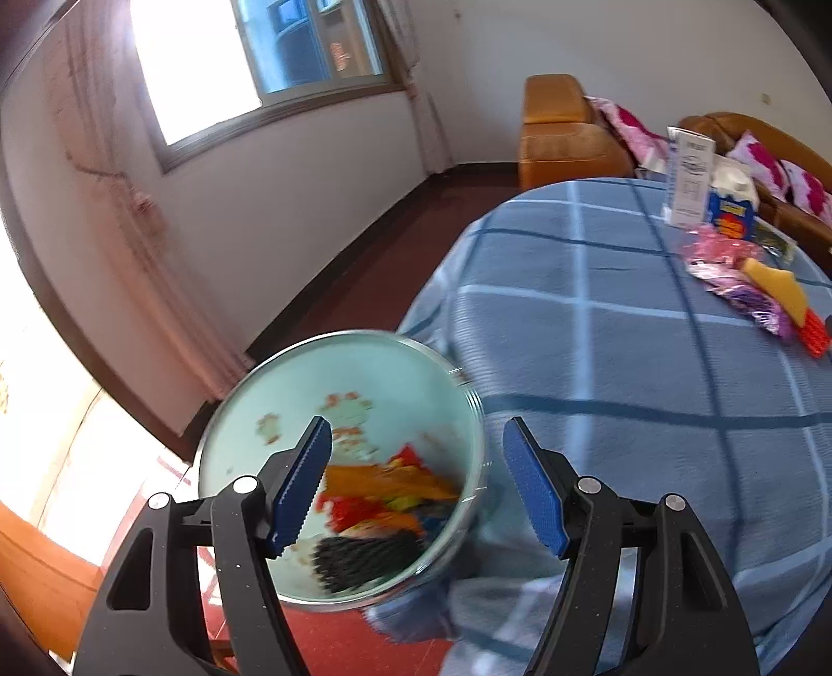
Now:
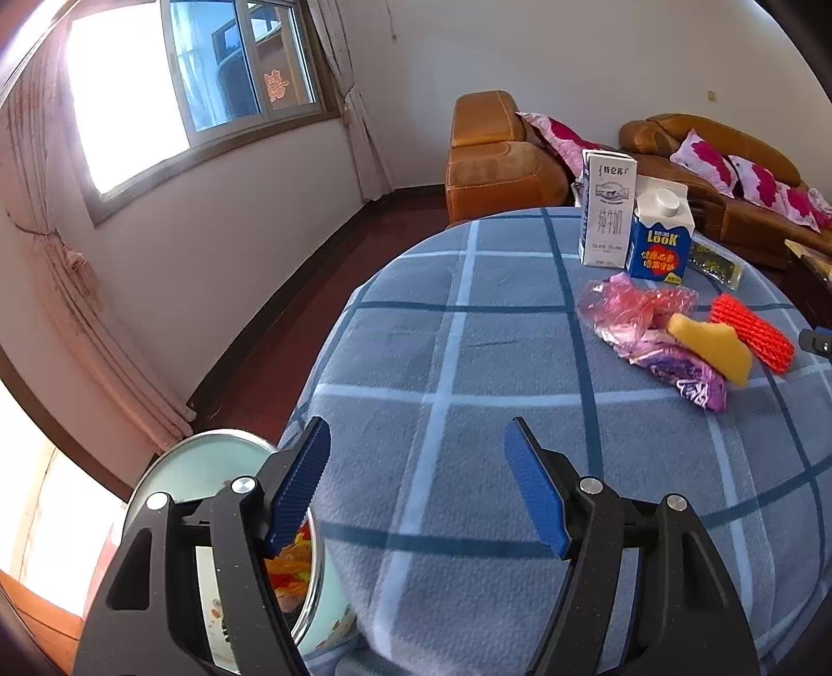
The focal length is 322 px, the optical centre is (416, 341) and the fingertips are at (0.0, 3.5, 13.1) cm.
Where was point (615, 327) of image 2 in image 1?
[704, 265]
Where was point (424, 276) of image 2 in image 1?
[539, 215]
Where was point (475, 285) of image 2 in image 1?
[584, 227]
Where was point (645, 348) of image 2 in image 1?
[728, 282]
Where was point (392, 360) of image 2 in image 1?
[531, 271]
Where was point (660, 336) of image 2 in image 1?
[740, 275]
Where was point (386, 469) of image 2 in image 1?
[549, 349]
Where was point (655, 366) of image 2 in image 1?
[737, 298]
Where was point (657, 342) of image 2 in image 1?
[737, 279]
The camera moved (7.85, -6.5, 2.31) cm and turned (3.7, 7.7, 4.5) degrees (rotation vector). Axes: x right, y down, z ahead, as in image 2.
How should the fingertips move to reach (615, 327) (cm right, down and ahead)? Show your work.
Same point in image 1: (704, 265)
Lens distortion: too large to triangulate
Estimated depth: about 20.8 cm
Right of the camera: about 15.0 cm
Down from the camera: about -1.1 cm
Offset = (right, down, depth) - fingertips = (15.0, -1.1, 20.8) - (0.0, 3.5, 13.1) = (15.0, -4.6, 7.7) cm
Between the fingers? no
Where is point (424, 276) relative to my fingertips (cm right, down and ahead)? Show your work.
Same point in image 1: (539, 215)
Lens distortion: too large to triangulate
Estimated depth: about 34.2 cm
Right of the camera: about 0.9 cm
Down from the camera: about -7.1 cm
Offset = (right, down, depth) - fingertips = (0.9, -7.1, 34.2) - (0.0, 3.5, 13.1) = (0.9, -10.6, 21.1) cm
Between the fingers? no
